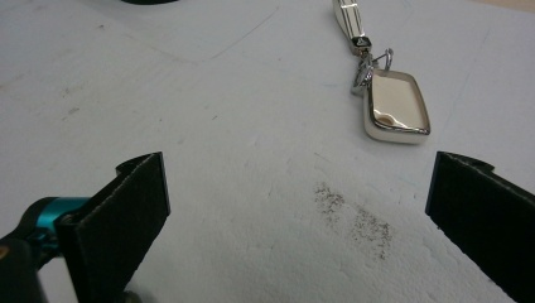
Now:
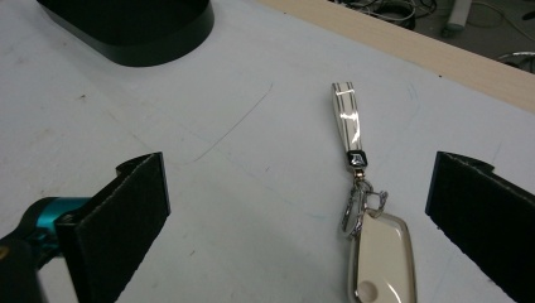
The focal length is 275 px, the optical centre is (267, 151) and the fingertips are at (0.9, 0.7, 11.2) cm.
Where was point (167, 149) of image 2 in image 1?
[184, 53]
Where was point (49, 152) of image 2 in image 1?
[72, 63]
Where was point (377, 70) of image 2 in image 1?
out of view
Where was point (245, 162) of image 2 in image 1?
[258, 56]
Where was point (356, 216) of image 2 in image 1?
[366, 73]
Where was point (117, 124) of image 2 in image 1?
[136, 41]
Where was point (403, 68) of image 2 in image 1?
out of view
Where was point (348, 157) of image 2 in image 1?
[353, 41]
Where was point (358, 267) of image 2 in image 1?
[373, 106]
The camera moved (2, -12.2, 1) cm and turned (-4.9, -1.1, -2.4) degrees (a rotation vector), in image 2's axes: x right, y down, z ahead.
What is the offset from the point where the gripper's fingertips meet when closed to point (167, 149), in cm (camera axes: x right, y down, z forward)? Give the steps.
Same point in image 1: (184, 53)
Lens distortion: small
With the camera's turn undone = (184, 53) rotated by (4.9, 1.1, 2.4) degrees = (192, 23)
Shift in y = 23 - 149 = -126 px
Pixels from centre = 23 - 151 = -128 px
Depth = (focal length × move down - pixels from centre × move ahead) / shift = (275 × (-12.2) - (-128) × 1) / (-126) = (-3355 - (-128)) / (-126) = -3227 / (-126) = 25.6 cm
Right of the camera = (x - centre x) × depth / focal length = (167 - 267) × 25.6 / 275 = -9.3 cm
Down from the camera = (y - centre y) × depth / focal length = (149 - 151) × 25.6 / 275 = -0.2 cm
From the fingertips = (right, down, depth) - fingertips = (-9.3, -0.2, 25.6) - (0.9, 0.7, 11.2) = (-10.2, -0.9, 14.4) cm
Between the fingers? no
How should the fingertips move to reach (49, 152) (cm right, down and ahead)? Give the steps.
Same point in image 1: (72, 63)
Lens distortion: small
With the camera's turn undone = (72, 63) rotated by (4.9, 1.1, 2.4) degrees = (78, 29)
Shift in y = 29 - 152 = -123 px
Pixels from centre = 29 - 151 = -122 px
Depth = (focal length × move down - pixels from centre × move ahead) / shift = (275 × (-12.2) - (-122) × 1) / (-123) = (-3355 - (-122)) / (-123) = -3233 / (-123) = 26.3 cm
Right of the camera ≈ -21.0 cm
Down from the camera ≈ 0.1 cm
From the fingertips = (right, down, depth) - fingertips = (-21.0, 0.1, 26.3) - (0.9, 0.7, 11.2) = (-21.9, -0.6, 15.1) cm
Between the fingers? no
